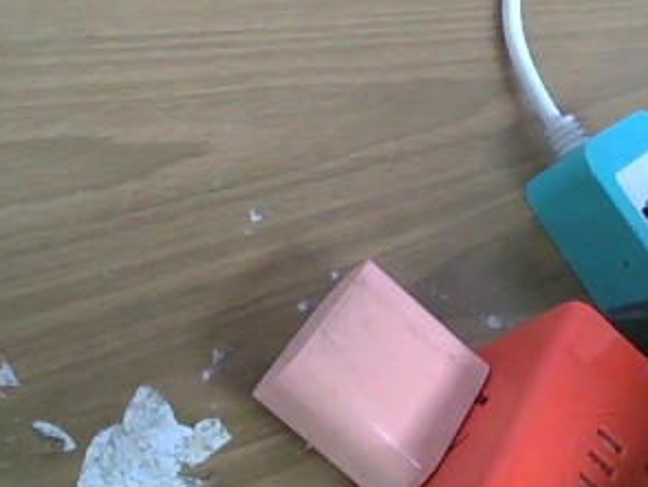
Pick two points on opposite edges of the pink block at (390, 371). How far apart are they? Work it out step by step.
Real size ≈ 4.2 cm
Edge pixels: (321, 453), (434, 320)
Size in the image = sqrt((434 - 321)^2 + (453 - 320)^2) = 175 px
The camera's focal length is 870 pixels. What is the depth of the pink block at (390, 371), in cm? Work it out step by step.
Depth = focal length * real size / size in the image = 870 * 4.2 / 175 = 20.9 cm
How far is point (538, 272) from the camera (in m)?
0.290
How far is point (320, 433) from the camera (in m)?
0.201
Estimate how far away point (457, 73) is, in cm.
31.1
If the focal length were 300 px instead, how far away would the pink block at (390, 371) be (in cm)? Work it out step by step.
Depth = focal length * real size / size in the image = 300 * 4.2 / 175 = 7.2 cm
